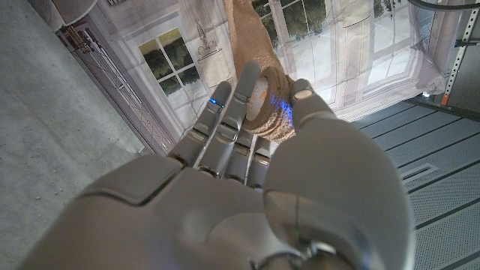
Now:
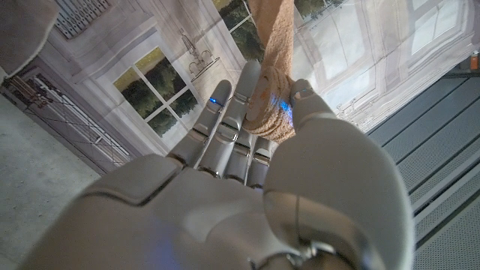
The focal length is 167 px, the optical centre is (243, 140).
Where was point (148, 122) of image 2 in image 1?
[160, 83]
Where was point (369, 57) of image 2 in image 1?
[333, 78]
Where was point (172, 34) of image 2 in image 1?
[189, 21]
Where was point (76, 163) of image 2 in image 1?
[97, 98]
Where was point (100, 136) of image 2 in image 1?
[123, 85]
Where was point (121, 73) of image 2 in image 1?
[146, 41]
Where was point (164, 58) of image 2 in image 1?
[180, 38]
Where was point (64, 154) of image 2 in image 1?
[90, 89]
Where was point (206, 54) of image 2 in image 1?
[212, 43]
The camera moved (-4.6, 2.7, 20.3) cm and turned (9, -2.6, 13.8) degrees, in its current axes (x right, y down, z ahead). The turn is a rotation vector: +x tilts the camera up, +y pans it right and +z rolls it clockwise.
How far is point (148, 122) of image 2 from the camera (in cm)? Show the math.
In image 1: (160, 83)
Lens distortion: small
Corrected for the turn = (160, 83) rotated by (-9, 2.6, -13.8) degrees = (164, 131)
Parallax in x = 164 − 148 = 16 px
Pixels from centre = 164 − 243 = -79 px
Depth = (focal length × move right − pixels from centre × move ahead) ÷ parallax = (167 × (-4.6) − (-79) × 20.3) ÷ 16 = (-768.2 − (-1603.7)) ÷ 16 = 835.5 ÷ 16 = 52.2 cm
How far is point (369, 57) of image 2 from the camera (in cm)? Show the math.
In image 1: (333, 78)
Lens distortion: small, but non-square pixels can throw off triangulation
Depth by eye ≈ 55.7 cm
